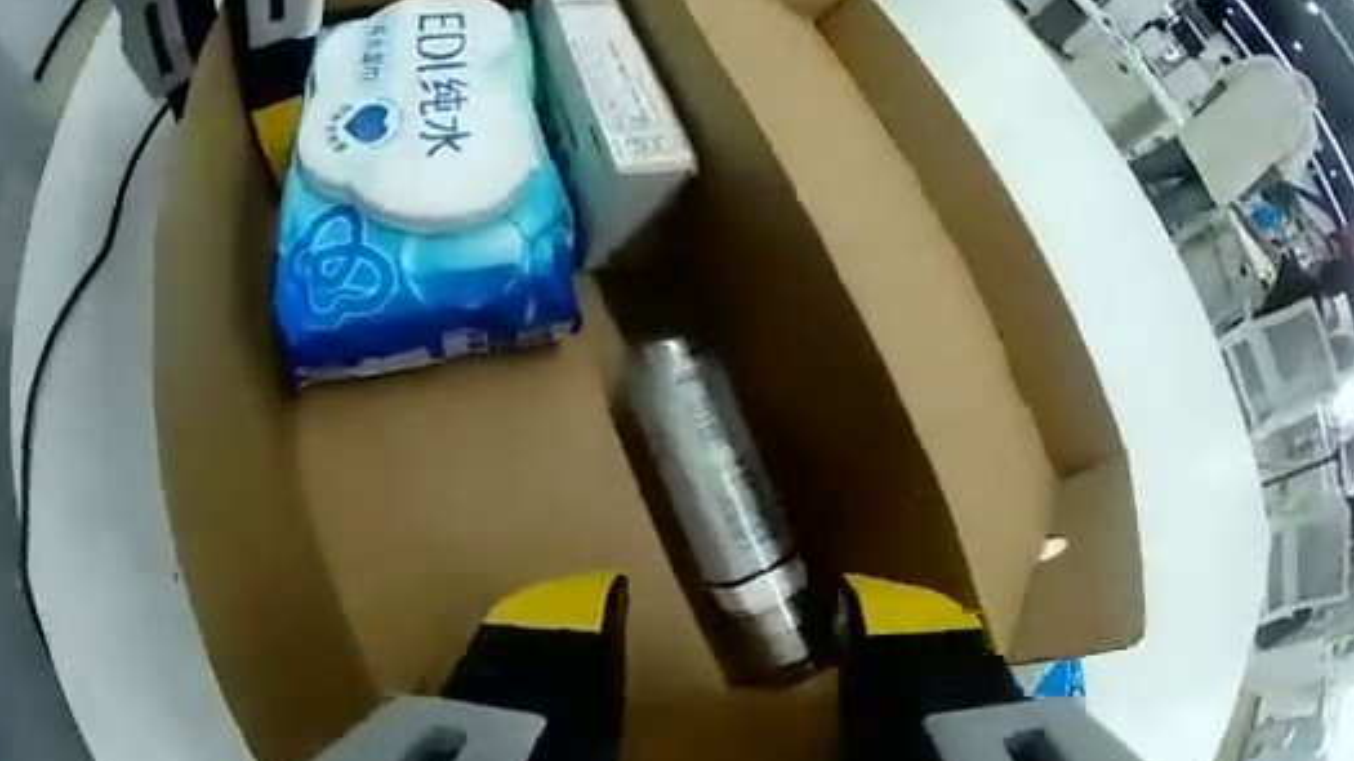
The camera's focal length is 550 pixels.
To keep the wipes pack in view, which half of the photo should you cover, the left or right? Right.
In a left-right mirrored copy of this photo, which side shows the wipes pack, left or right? Right.
